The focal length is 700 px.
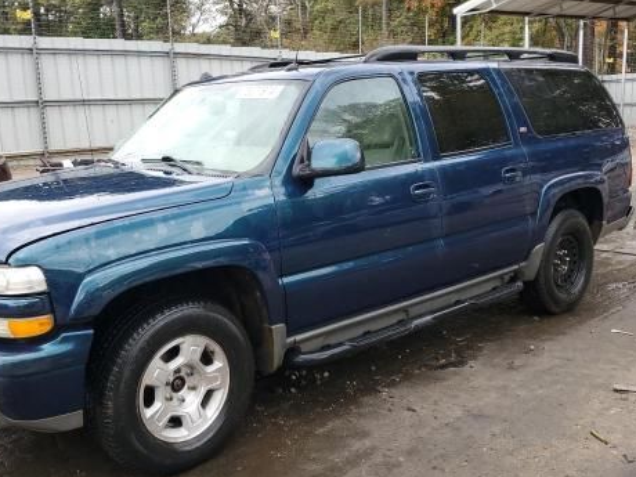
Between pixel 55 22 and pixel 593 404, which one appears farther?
pixel 55 22

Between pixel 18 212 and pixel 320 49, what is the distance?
79.6ft

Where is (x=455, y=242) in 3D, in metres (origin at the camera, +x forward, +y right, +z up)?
(4.44, 0.86, -0.03)

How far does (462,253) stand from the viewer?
14.8ft

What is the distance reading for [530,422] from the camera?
12.6ft

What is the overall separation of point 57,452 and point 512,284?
3.24 meters

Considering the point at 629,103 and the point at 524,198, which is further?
the point at 629,103

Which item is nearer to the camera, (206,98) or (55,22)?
(206,98)

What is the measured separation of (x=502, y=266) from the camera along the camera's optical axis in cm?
494

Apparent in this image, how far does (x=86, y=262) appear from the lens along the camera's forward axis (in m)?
2.82

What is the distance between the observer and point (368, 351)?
16.1ft

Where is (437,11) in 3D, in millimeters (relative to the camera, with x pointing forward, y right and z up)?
(35728, 5994, 11428)

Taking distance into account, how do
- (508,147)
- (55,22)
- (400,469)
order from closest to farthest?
1. (400,469)
2. (508,147)
3. (55,22)

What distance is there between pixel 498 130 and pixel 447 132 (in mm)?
569

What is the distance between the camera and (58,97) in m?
14.8

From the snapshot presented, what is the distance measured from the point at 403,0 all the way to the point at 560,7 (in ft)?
68.3

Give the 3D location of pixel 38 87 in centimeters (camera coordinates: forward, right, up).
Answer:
(1441, -592, 319)

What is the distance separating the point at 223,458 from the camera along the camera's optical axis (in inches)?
136

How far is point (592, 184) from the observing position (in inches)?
220

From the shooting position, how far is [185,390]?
3.32 m

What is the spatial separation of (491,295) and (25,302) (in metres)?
3.19

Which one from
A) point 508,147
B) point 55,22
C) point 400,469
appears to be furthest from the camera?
point 55,22

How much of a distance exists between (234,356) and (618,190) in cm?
399
